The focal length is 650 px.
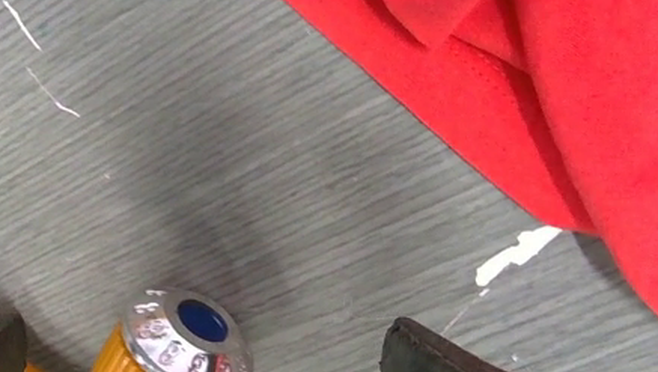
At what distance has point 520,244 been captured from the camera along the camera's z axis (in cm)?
17.9

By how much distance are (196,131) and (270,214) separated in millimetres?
31

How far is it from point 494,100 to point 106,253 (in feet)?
0.373

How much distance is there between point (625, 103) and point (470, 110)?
33mm

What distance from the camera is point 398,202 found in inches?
7.04

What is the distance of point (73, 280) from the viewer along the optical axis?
18.8cm

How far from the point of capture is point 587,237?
0.582 feet

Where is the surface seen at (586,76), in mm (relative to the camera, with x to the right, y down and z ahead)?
(55, -23, 157)

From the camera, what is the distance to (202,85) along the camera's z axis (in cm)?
17.7

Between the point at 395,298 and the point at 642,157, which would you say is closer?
the point at 642,157

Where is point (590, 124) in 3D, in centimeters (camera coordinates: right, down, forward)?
(5.7, -1.3, 15.9)

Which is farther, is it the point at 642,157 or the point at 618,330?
the point at 618,330

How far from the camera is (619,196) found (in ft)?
0.523

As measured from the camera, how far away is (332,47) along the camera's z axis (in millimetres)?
174

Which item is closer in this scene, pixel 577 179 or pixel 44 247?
pixel 577 179

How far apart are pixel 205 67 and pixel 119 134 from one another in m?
0.031

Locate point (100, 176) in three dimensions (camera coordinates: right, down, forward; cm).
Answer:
(-6.6, -0.3, 18.2)

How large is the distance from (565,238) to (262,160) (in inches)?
3.16

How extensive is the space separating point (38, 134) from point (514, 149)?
0.130m

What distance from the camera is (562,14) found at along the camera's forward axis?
6.09 inches

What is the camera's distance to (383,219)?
180 mm
